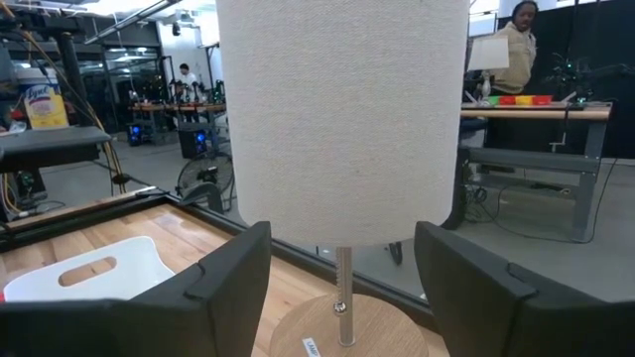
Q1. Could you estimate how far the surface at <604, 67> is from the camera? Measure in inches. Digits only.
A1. 88.6

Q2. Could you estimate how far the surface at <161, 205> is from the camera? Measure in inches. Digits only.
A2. 28.5

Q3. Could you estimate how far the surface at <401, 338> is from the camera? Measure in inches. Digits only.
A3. 11.8

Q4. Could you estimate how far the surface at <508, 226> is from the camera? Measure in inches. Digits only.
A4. 82.3

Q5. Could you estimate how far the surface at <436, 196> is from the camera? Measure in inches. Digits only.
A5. 7.6

